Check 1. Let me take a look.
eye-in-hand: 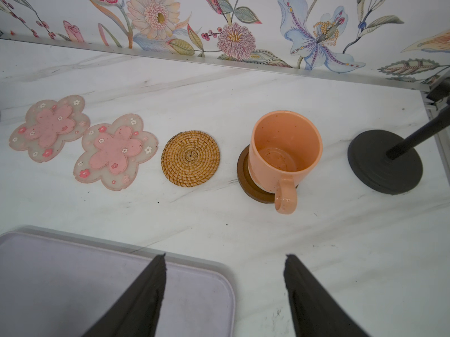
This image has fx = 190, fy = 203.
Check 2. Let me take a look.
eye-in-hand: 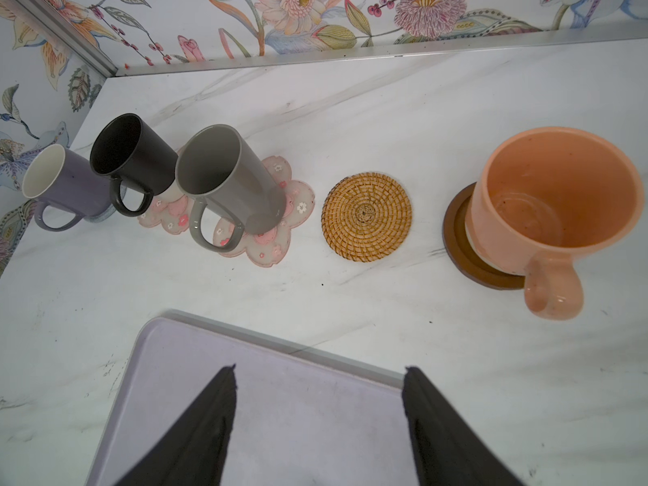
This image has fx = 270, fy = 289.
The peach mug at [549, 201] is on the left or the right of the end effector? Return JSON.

{"answer": "right"}

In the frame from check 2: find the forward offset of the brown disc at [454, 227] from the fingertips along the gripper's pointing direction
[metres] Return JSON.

{"answer_m": 0.196}

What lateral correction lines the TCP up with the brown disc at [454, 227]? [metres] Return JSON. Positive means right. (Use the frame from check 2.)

{"right_m": 0.141}

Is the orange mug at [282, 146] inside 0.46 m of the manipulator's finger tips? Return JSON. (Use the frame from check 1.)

{"answer": true}

